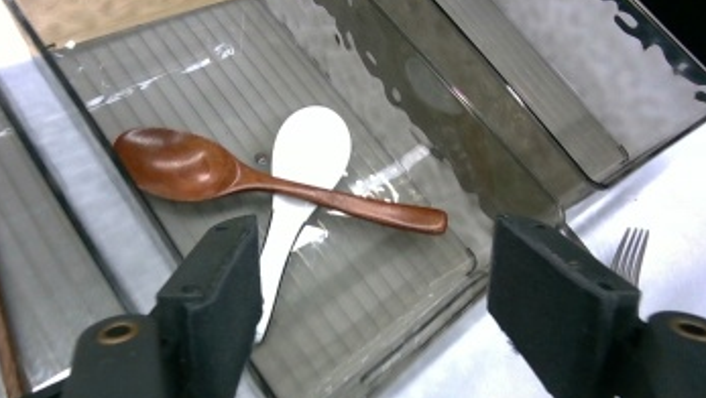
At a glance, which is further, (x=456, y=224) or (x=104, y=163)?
(x=456, y=224)

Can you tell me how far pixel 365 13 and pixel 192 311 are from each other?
0.255m

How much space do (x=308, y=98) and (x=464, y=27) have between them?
15.9cm

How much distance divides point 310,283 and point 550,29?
28.2 cm

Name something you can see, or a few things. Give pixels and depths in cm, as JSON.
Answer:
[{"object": "brown wooden spoon", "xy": [247, 175], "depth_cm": 23.6}, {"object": "white spoon", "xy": [304, 175], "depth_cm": 24.6}]

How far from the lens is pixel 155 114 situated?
258mm

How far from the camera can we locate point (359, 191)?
0.889 ft

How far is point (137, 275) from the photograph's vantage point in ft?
0.713

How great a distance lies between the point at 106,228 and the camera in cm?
22.3

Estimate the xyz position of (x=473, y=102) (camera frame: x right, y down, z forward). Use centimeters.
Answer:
(6.6, -5.3, 24.8)

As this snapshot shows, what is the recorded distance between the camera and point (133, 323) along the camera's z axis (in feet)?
0.218

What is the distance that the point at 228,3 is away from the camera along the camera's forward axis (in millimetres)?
310

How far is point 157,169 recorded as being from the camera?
222 mm

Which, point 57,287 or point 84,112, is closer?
point 84,112

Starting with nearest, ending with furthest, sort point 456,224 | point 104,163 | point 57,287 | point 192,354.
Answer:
point 192,354, point 57,287, point 104,163, point 456,224

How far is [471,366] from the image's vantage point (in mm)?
243

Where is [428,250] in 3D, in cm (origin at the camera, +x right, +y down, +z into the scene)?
(4.5, 3.1, 26.6)

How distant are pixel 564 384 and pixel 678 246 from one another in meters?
0.317
